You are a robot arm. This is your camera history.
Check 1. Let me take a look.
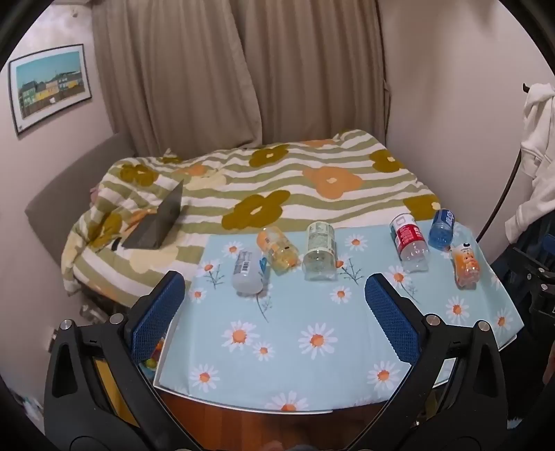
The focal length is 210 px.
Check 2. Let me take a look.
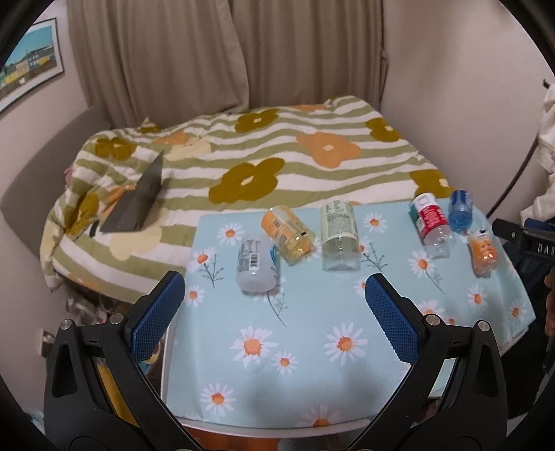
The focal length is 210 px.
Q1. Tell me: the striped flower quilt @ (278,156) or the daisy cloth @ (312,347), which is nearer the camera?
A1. The daisy cloth

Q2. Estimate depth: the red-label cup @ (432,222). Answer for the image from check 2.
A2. Roughly 0.319 m

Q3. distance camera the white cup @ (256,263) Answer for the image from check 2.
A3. Roughly 0.292 m

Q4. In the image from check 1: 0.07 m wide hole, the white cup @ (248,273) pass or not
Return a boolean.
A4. True

